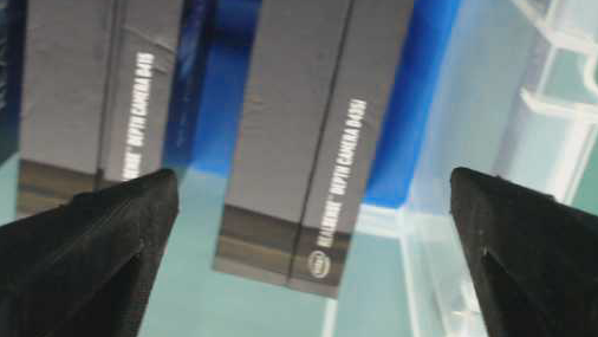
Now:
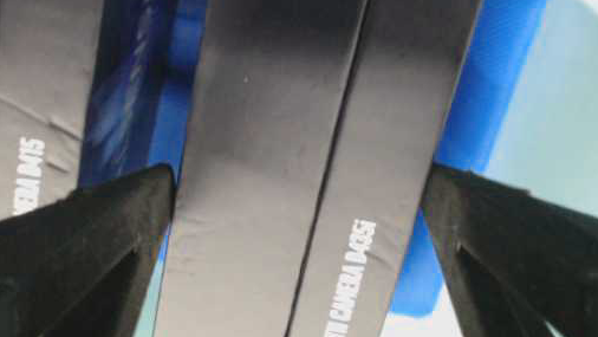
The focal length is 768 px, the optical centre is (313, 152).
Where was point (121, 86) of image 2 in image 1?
[191, 29]
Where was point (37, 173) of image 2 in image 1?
[148, 74]
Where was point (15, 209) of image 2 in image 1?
[135, 99]
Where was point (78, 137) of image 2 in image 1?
[173, 52]
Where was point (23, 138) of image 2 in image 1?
[139, 53]
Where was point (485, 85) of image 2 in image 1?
[430, 30]
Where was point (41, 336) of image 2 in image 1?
on the gripper
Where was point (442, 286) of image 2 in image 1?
[411, 180]
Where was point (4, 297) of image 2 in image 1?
on the gripper
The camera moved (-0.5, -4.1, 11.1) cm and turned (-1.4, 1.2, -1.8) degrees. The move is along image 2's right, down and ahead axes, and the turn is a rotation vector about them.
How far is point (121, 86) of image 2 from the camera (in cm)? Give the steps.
In image 1: (191, 29)
Lens distortion: small
Without the rotation = (191, 29) rotated by (1.4, -1.2, 1.8) degrees = (178, 5)
Parallax in y = 5 - 86 = -81 px
Pixels from centre = 5 - 152 = -147 px
Depth = (focal length * move down - pixels from centre * move ahead) / parallax = (768 * (-4.1) - (-147) * 11.1) / (-81) = (-3148.8 - (-1631.7)) / (-81) = -1517.1 / (-81) = 18.7 cm
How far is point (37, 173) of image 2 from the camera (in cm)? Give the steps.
In image 1: (148, 74)
Lens distortion: small
Without the rotation = (148, 74) rotated by (1.4, -1.2, 1.8) degrees = (133, 49)
Parallax in y = 49 - 173 = -124 px
Pixels from centre = 49 - 152 = -103 px
Depth = (focal length * move down - pixels from centre * move ahead) / parallax = (768 * (-4.1) - (-103) * 11.1) / (-124) = (-3148.8 - (-1143.3)) / (-124) = -2005.5 / (-124) = 16.2 cm
